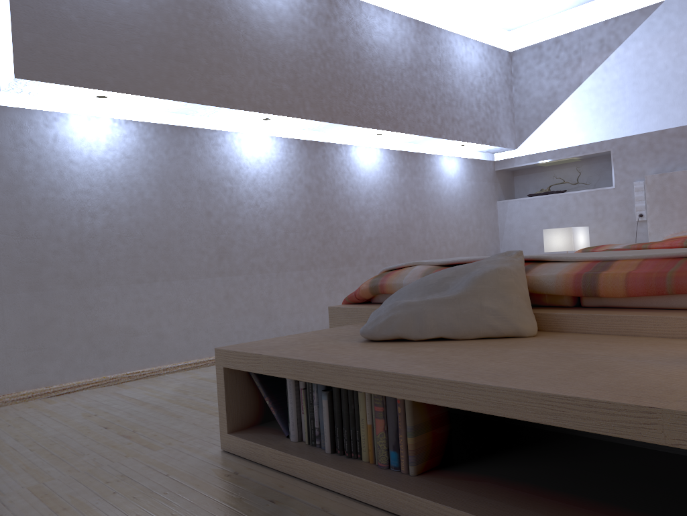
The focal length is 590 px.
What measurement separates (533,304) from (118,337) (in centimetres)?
203

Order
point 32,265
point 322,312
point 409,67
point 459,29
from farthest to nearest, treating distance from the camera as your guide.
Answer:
point 459,29 → point 409,67 → point 322,312 → point 32,265

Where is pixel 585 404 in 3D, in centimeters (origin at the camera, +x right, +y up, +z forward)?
(38, -23, 94)

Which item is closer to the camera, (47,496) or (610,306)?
(47,496)

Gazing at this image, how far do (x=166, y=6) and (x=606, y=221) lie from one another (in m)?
3.45

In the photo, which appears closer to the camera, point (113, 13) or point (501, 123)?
point (113, 13)

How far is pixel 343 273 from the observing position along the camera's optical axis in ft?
13.0

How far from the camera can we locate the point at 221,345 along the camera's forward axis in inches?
131

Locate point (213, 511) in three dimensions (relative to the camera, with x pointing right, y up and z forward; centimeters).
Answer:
(-29, -57, 134)

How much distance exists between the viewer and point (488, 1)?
443 centimetres

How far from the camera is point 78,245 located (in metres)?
2.82

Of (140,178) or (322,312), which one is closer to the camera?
(140,178)

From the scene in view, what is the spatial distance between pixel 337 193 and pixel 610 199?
7.06 ft

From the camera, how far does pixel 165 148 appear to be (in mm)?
3141

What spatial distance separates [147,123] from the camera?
3.08m

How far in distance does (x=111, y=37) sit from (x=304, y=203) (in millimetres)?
1475

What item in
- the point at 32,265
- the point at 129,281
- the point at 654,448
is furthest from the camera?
the point at 129,281

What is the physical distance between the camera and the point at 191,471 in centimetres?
160

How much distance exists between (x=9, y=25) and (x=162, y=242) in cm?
118

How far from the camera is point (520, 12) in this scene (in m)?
4.68

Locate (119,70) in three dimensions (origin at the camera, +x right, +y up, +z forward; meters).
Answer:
(-1.04, 0.87, 2.76)

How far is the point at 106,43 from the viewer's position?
273 centimetres

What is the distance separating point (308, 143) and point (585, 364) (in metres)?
2.87
